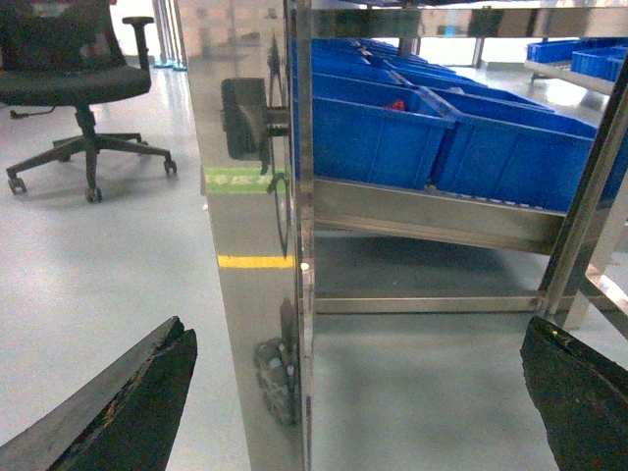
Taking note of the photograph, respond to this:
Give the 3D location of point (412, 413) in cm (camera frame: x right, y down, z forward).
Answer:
(17.0, 31.7, 73.1)

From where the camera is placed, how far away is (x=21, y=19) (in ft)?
5.00

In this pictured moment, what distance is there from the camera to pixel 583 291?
78.2 cm

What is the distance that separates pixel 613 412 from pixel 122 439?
8.9cm

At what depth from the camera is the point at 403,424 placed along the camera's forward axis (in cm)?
71.1

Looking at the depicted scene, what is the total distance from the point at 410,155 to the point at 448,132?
0.10 metres

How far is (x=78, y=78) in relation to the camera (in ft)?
4.80

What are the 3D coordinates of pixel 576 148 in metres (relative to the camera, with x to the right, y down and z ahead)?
(0.542, -0.202, 0.832)

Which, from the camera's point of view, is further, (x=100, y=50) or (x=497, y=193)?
(x=100, y=50)

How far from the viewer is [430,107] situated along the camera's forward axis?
2.977 ft

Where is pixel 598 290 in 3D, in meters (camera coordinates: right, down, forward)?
(0.529, 0.091, 0.747)

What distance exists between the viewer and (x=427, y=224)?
87.3 cm

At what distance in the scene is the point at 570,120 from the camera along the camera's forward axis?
109.6 cm

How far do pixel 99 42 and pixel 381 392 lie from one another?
71.49 inches

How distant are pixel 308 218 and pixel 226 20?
58.4 centimetres

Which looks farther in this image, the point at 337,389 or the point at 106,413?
the point at 337,389

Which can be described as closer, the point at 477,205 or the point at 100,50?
the point at 477,205

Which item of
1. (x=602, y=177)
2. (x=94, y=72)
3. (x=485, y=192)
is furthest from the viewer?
(x=94, y=72)

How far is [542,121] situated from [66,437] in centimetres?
131.6

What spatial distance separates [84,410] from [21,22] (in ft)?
6.68

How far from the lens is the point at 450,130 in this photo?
82.9 cm

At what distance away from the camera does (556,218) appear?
0.87 metres

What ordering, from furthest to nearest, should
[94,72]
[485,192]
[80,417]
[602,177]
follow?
[94,72]
[485,192]
[602,177]
[80,417]
